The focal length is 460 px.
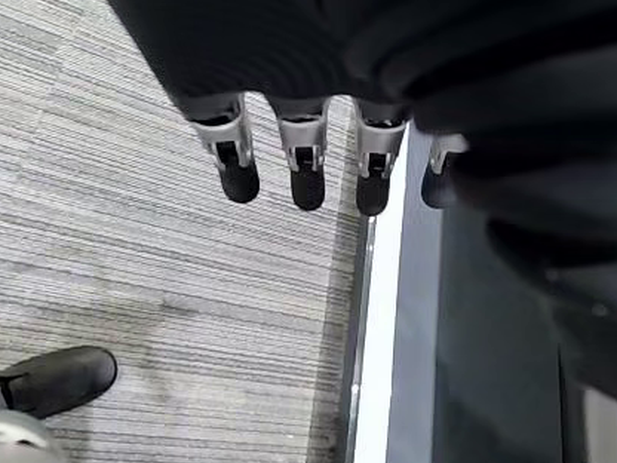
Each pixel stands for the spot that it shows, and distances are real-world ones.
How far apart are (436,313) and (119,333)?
16.11 inches

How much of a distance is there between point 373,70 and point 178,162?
625 millimetres

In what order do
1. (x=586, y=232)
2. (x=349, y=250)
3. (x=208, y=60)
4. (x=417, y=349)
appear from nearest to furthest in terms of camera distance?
(x=586, y=232) < (x=208, y=60) < (x=417, y=349) < (x=349, y=250)

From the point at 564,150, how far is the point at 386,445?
0.576m

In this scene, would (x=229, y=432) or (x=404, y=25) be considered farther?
(x=229, y=432)

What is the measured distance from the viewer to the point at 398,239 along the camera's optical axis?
607mm

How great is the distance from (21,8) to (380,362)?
0.639m

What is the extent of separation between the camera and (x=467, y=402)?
2.035ft

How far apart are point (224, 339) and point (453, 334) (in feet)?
1.037

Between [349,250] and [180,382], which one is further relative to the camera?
[349,250]

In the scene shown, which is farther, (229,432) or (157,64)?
(229,432)

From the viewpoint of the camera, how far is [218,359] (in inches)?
26.02

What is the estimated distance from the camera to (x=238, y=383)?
66.6cm

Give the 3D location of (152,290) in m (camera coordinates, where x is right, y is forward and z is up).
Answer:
(-0.201, 0.642, -0.077)

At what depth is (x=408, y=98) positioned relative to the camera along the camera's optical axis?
0.083 meters

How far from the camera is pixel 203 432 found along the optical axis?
64.3 centimetres

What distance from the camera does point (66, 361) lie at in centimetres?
56.8

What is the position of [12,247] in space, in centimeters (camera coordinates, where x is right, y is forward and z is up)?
(-34.3, 59.7, -1.8)

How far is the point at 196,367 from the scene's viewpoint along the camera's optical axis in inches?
25.55

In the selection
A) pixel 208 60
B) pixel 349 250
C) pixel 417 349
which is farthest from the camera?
pixel 349 250

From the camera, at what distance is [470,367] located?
24.72 inches

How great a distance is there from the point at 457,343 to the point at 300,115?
1.790 ft

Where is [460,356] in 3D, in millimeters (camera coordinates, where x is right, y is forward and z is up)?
(211, 624, -174)
